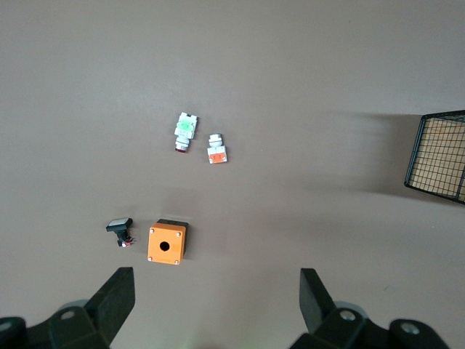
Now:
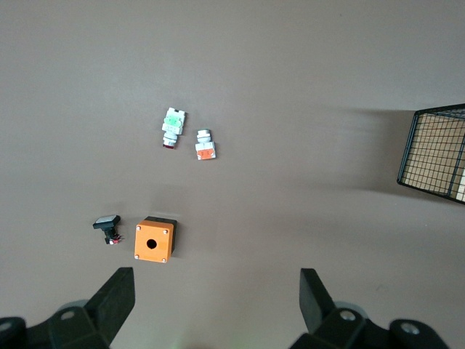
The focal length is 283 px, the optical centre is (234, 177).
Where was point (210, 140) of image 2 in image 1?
[221, 144]
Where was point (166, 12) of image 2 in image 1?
[178, 19]
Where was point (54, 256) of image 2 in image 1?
[66, 258]
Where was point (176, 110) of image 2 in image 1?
[189, 115]
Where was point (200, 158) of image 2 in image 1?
[212, 161]
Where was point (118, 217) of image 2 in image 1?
[130, 220]
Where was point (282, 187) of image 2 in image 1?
[292, 190]
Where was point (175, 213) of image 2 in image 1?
[187, 216]
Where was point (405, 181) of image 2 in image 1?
[413, 184]
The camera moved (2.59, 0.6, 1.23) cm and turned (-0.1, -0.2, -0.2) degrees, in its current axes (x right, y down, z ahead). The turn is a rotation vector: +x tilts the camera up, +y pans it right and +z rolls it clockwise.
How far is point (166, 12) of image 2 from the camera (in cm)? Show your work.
Match in image 1: (178, 19)
Lens distortion: small
Corrected for the turn = (178, 19) rotated by (0.1, 0.2, 0.2) degrees = (180, 18)
Disparity in x = 180 - 166 = 14 px
Pixels from centre = 180 - 234 = -54 px
Depth = (focal length · move right - pixels from centre · move ahead) / disparity = (283 · 2.59 - (-54) · 1.23) / 14 = (732.97 - (-66.42)) / 14 = 799.39 / 14 = 57.1 cm
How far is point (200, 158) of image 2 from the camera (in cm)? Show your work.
Match in image 1: (212, 161)
Lens distortion: small
Corrected for the turn = (212, 161) rotated by (0.1, 0.2, 0.2) degrees = (213, 160)
Disparity in x = 213 - 200 = 13 px
Pixels from centre = 213 - 234 = -21 px
Depth = (focal length · move right - pixels from centre · move ahead) / disparity = (283 · 2.59 - (-21) · 1.23) / 13 = (732.97 - (-25.83)) / 13 = 758.8 / 13 = 58.4 cm
